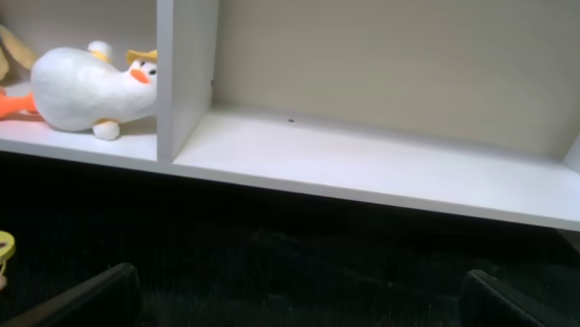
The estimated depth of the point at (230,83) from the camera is 19.0 inches.
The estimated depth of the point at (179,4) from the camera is 10.8 inches.
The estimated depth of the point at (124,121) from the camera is 13.2 inches.
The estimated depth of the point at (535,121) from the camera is 19.8 inches.
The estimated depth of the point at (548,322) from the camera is 2.6 inches.
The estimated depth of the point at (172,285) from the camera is 11.7 inches.
